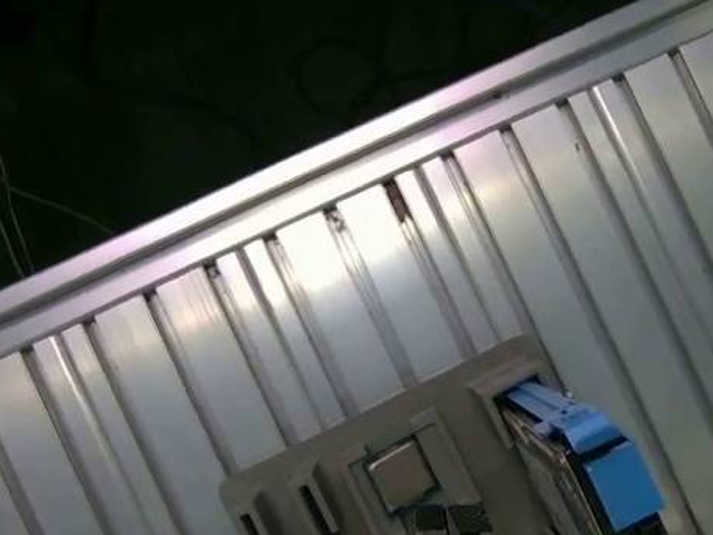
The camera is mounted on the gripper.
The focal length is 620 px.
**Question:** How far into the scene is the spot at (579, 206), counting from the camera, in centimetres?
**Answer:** 37.8cm

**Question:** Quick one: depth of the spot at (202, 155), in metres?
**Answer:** 1.234m

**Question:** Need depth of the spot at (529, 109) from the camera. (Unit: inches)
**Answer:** 15.1in

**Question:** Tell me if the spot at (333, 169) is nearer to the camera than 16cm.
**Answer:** no

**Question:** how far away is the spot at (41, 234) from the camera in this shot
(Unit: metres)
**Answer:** 1.241m

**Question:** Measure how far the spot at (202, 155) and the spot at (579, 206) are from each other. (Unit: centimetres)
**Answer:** 97.7cm

